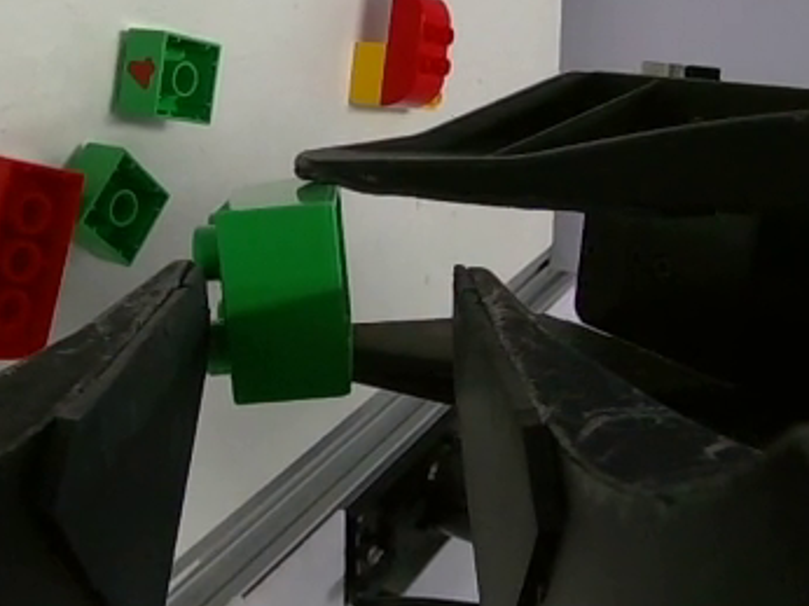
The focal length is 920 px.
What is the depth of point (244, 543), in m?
0.459
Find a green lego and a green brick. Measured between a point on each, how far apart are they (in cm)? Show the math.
Green lego: at (272, 244), depth: about 14.4 cm
Green brick: at (127, 197), depth: about 33.2 cm
Gap in the image plane: about 7.1 cm
Depth gap = 33.2 - 14.4 = 18.8 cm
Distance = sqrt(gap in the image plane^2 + depth gap^2) = sqrt(7.1^2 + 18.8^2) = 20.1 cm
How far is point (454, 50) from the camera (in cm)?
57.5
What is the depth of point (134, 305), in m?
0.122
